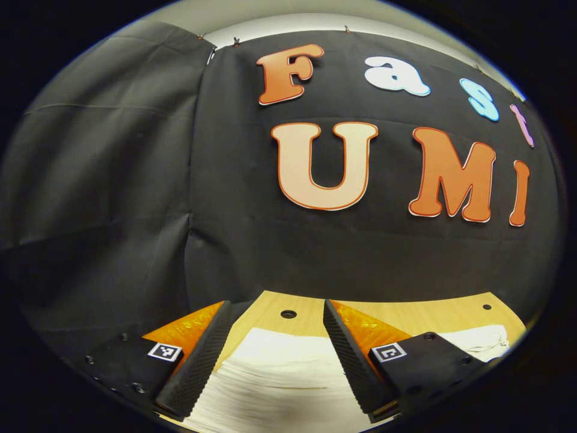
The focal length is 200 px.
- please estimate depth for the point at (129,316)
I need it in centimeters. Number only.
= 41.9
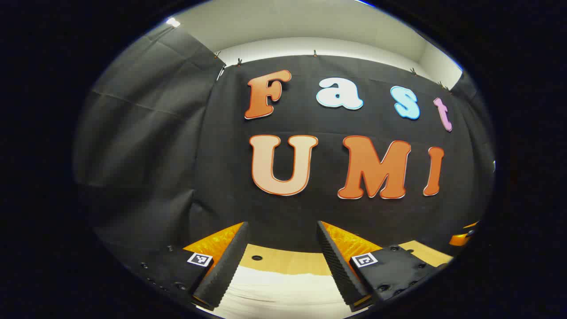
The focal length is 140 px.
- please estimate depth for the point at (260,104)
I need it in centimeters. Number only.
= 72.8
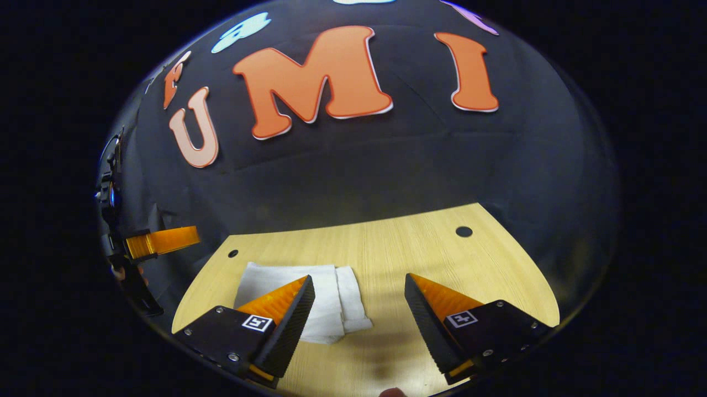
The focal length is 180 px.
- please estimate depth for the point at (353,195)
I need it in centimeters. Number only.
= 52.0
